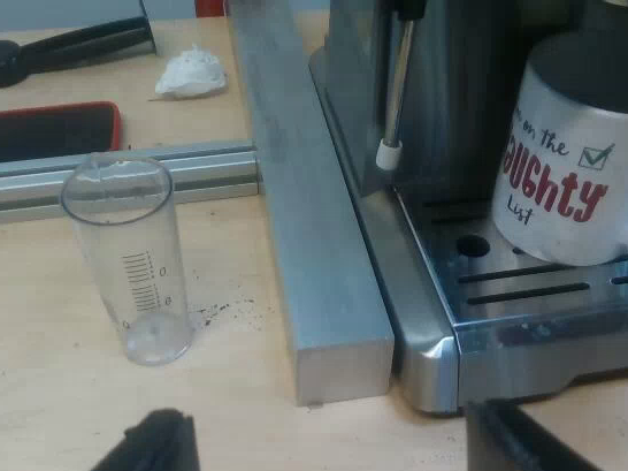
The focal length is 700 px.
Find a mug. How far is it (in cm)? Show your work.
Position in the image: (584, 161)
Endpoints: (580, 31), (580, 265)
Span in the image = 265 − 31 = 234 px
Actual span ≈ 11.6 cm
Distance = focal length × actual span / span in the image = 700 × 11.6 / 234 = 34.7 cm
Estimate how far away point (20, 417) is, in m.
0.37
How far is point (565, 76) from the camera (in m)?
0.32
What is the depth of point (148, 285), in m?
0.35
